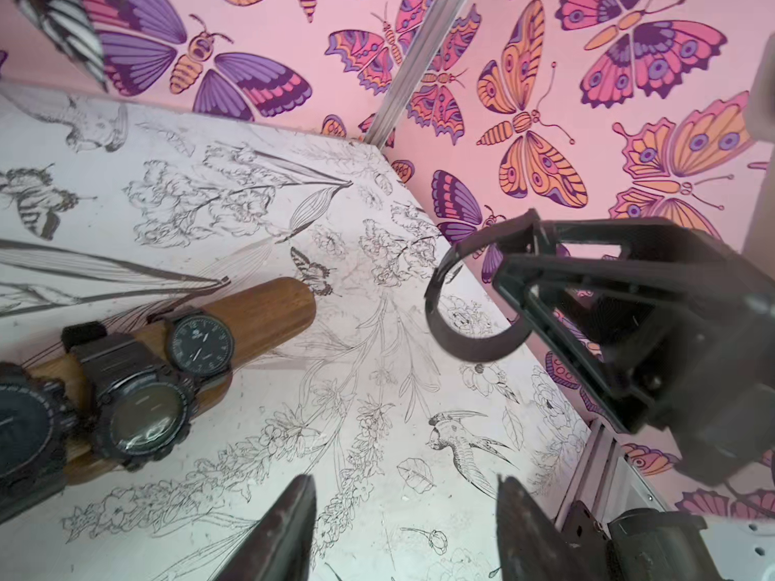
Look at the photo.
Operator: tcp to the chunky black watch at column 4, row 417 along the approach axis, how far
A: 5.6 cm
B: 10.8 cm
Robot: A
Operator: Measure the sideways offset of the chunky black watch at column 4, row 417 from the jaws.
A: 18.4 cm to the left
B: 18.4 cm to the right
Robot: A
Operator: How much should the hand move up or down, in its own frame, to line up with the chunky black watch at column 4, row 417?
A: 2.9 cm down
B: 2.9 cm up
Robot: A
